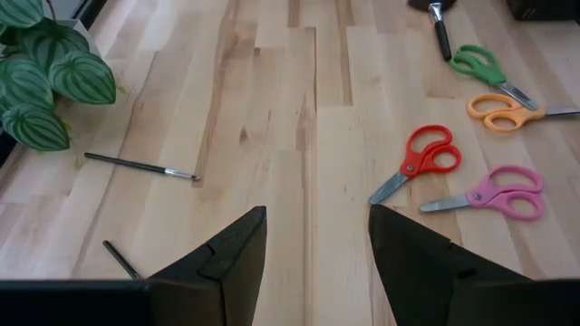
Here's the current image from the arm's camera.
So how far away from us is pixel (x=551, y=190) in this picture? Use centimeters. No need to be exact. 28 centimeters
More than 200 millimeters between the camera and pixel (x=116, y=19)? Yes
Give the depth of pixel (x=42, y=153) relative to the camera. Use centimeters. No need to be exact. 34 centimeters
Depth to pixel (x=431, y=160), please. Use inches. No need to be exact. 12 inches
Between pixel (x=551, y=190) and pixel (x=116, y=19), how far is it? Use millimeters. 625 millimeters
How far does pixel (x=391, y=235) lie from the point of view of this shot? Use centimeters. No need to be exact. 9 centimeters
